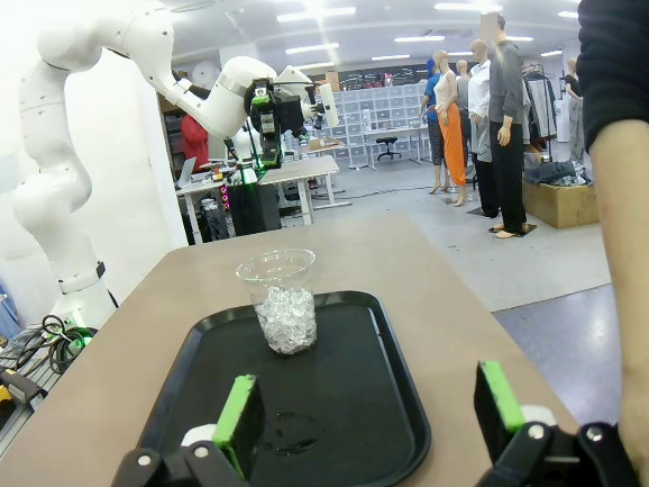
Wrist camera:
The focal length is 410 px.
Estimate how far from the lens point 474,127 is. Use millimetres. Looks like 3793 mm.
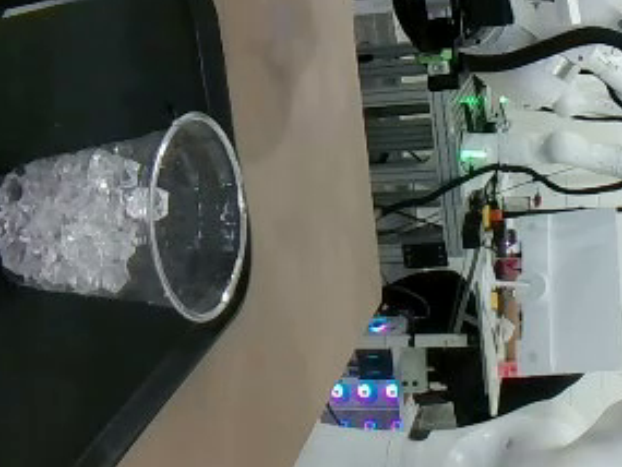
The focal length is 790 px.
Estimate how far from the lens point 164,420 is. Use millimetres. Looks like 523 mm.
